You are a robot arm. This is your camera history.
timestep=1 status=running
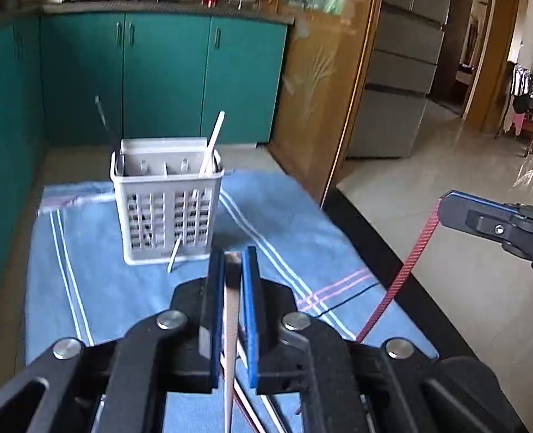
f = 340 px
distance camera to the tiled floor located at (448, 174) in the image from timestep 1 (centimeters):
225.6
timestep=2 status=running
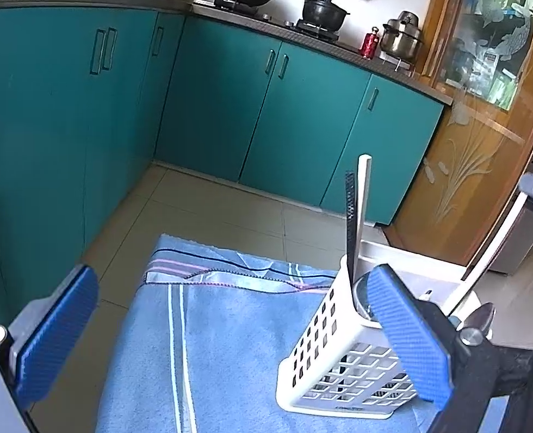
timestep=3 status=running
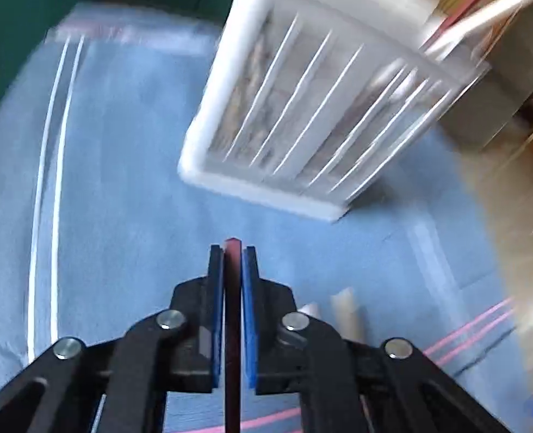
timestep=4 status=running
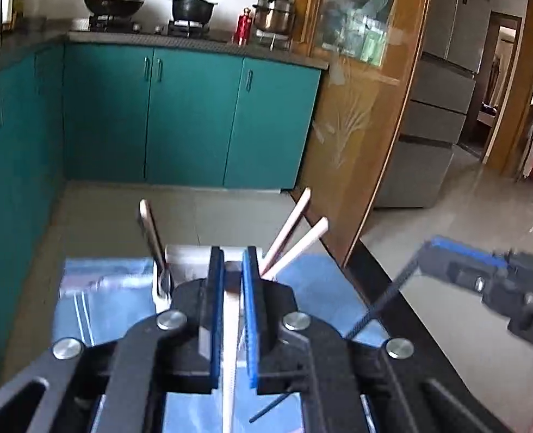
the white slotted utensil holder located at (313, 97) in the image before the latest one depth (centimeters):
15.4
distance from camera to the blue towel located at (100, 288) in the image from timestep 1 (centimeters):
42.1
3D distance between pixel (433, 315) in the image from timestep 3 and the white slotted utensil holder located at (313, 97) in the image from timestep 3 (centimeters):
21.5
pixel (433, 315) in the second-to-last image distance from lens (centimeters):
25.5
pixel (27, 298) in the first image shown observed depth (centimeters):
36.9
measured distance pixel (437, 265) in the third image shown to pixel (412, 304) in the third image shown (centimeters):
6.3
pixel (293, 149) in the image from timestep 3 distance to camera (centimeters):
18.6
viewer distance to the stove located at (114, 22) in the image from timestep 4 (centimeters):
130.6
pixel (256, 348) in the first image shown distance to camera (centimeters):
7.7
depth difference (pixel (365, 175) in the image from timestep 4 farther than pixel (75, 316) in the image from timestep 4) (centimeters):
91.5
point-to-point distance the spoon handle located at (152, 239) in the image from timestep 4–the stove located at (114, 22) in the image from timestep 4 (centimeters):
147.7
